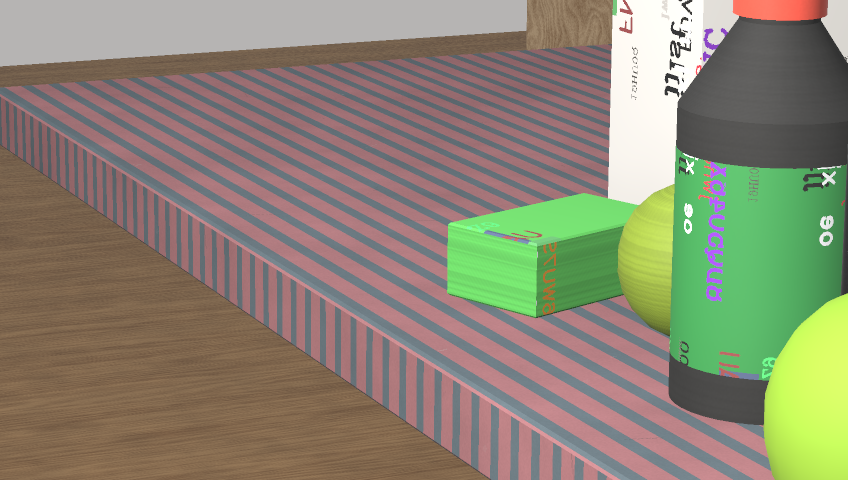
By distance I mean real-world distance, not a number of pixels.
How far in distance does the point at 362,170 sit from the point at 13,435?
6.133ft

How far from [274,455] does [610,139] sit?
190.8cm

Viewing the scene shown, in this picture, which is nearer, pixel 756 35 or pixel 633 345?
pixel 756 35

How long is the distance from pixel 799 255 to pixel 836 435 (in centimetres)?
14.7

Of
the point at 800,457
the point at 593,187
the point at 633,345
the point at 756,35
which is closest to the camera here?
the point at 800,457

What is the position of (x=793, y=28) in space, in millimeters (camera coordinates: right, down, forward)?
(116, -67, 832)

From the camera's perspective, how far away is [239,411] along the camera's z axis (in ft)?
10.18

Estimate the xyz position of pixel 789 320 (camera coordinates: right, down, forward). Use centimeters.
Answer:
(11.5, 2.5, 83.5)

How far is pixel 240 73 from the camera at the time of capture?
1.45 meters

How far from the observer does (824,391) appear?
69.6 centimetres

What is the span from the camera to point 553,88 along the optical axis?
4.630ft

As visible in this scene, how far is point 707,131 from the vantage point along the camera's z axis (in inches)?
32.76

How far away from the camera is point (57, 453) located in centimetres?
294.7

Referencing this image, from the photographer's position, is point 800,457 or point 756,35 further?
point 756,35

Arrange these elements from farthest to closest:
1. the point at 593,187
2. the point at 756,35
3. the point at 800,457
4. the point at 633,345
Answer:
the point at 593,187, the point at 633,345, the point at 756,35, the point at 800,457

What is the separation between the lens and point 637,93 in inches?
41.37

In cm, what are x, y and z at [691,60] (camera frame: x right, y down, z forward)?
(10.2, -6.9, 101.1)

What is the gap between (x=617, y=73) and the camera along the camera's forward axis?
1064 millimetres

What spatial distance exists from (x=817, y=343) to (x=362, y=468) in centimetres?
221.7

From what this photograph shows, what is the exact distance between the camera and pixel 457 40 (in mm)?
5663

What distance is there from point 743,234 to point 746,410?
0.06 metres

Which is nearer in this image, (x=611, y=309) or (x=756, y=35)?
(x=756, y=35)

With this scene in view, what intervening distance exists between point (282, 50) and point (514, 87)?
13.570 ft
